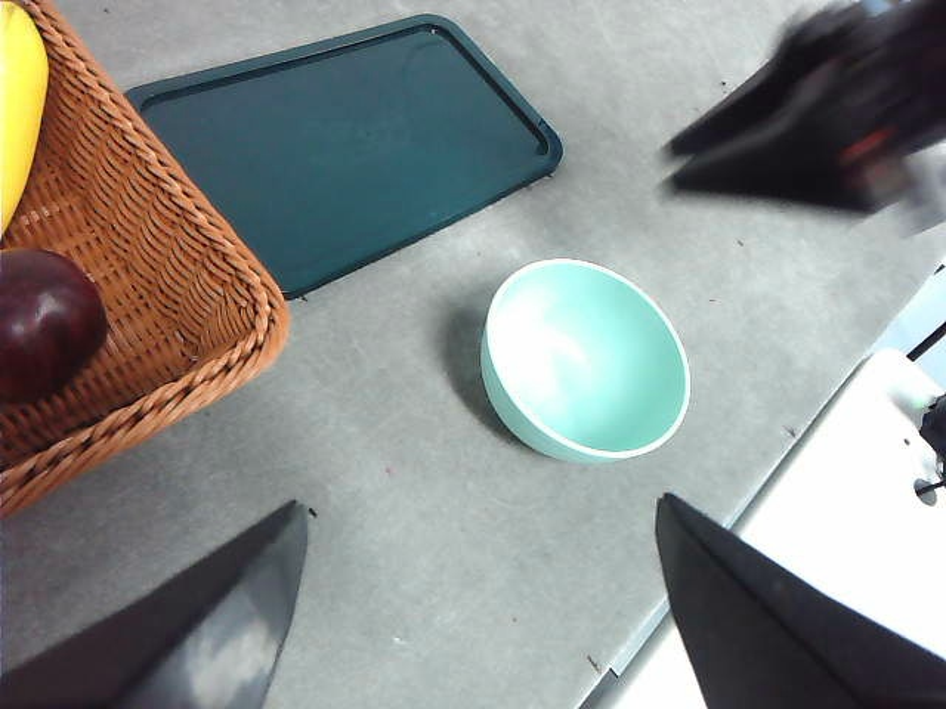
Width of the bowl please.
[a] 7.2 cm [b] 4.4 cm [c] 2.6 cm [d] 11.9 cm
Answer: d
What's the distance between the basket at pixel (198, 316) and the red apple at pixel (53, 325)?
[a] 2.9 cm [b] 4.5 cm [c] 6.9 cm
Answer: c
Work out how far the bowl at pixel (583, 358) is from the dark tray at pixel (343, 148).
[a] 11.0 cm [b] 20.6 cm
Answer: b
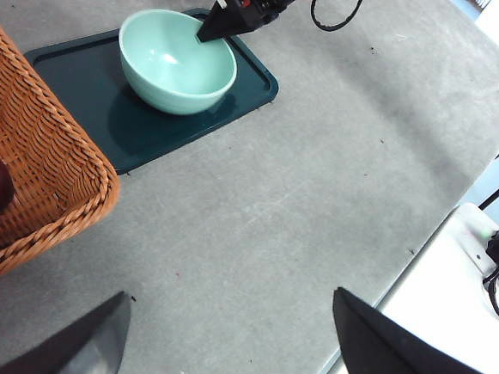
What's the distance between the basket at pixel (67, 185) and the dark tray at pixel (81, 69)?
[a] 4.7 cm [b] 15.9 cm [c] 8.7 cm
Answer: b
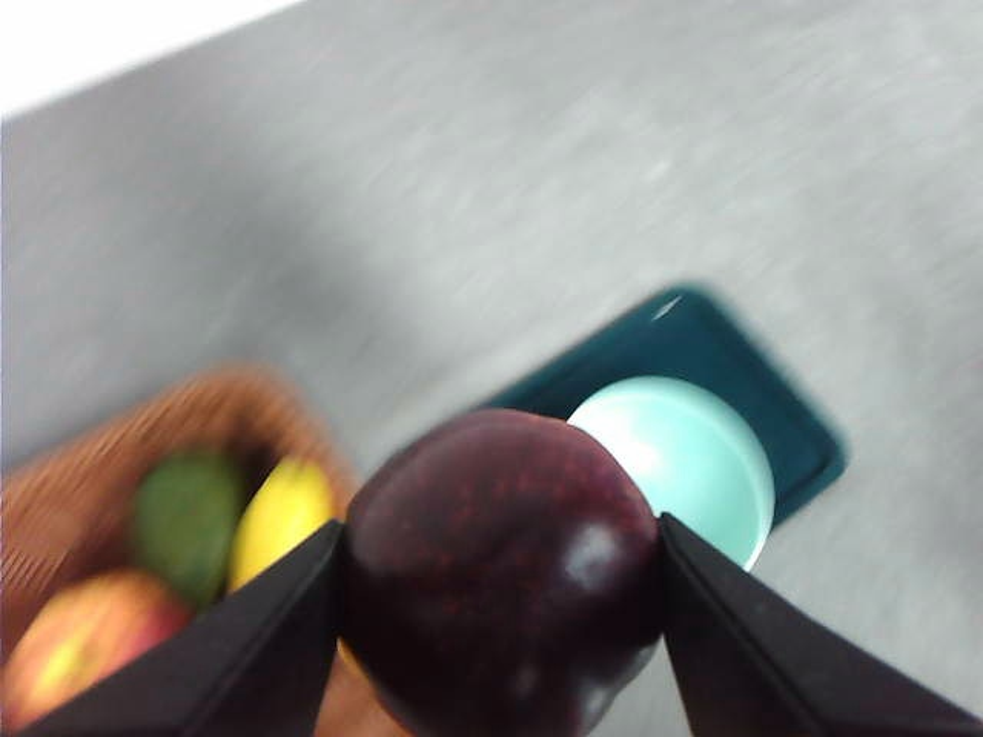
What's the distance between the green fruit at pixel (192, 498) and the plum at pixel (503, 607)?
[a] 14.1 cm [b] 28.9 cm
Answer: b
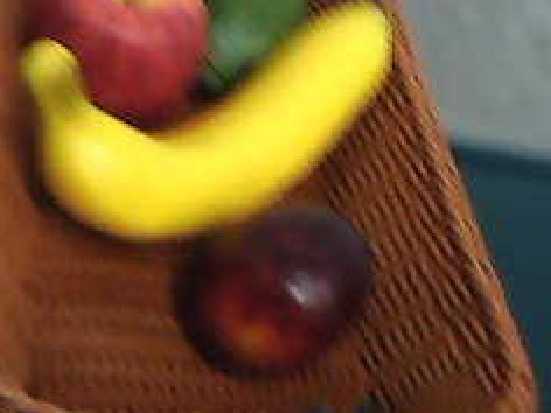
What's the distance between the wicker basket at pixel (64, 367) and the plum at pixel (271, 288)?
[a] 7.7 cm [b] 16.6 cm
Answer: a
